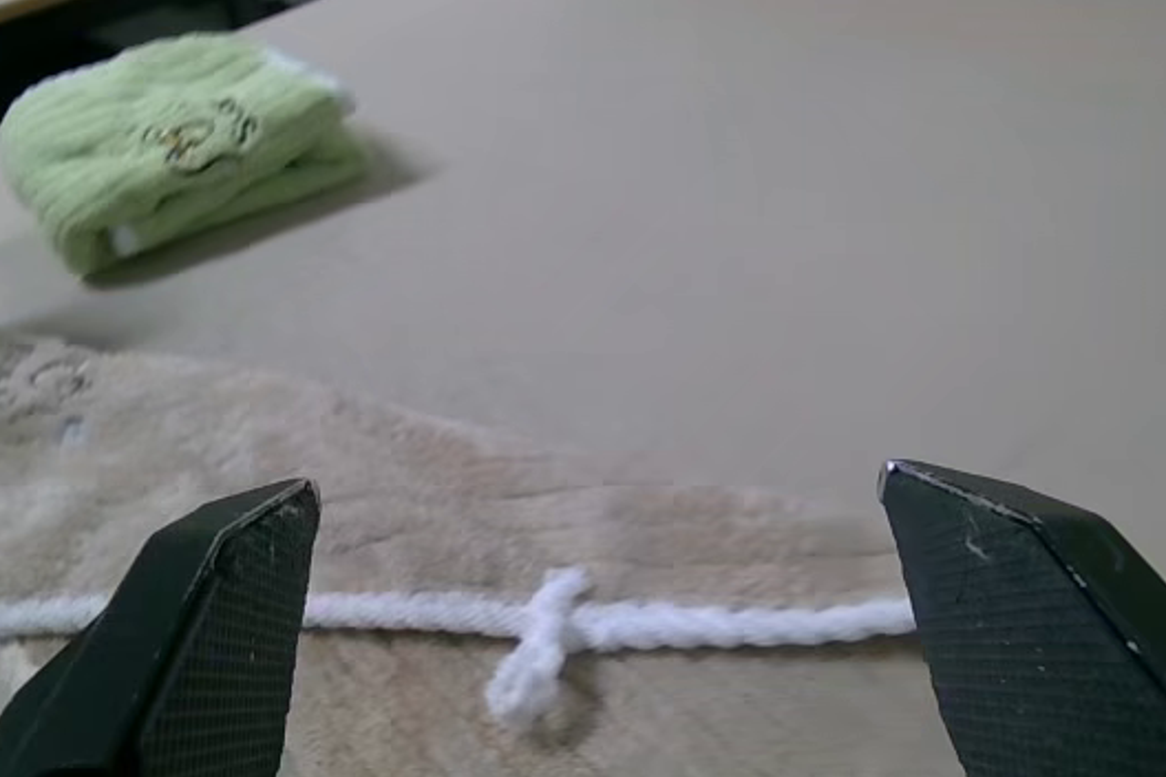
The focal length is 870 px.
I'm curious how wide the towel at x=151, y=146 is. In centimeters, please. 15.7 cm
